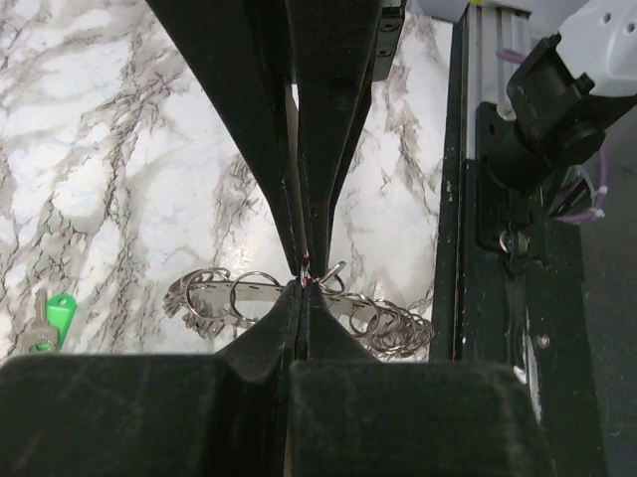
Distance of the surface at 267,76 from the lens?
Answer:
The camera is 9.6cm from the surface at 267,76.
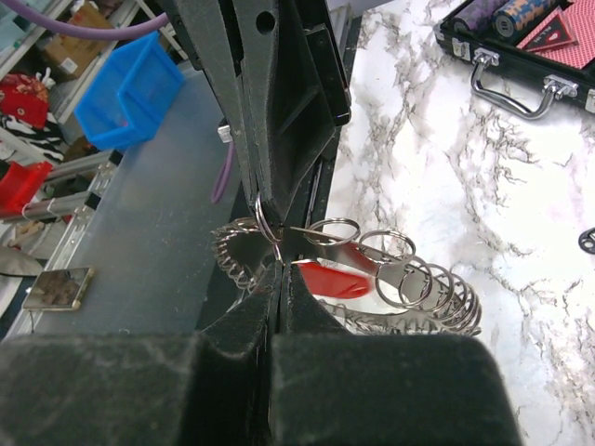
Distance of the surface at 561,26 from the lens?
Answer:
The camera is 39.6cm from the surface at 561,26.
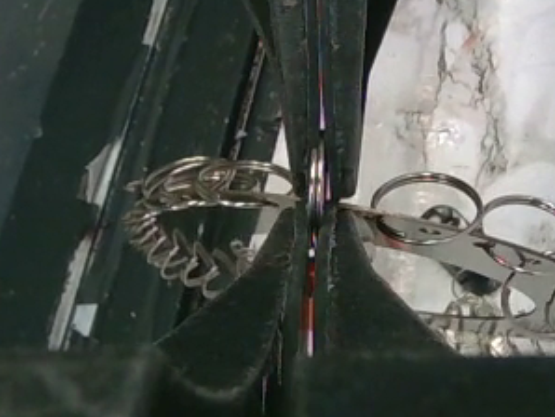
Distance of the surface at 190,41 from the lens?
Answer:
The camera is 41.5cm from the surface at 190,41.
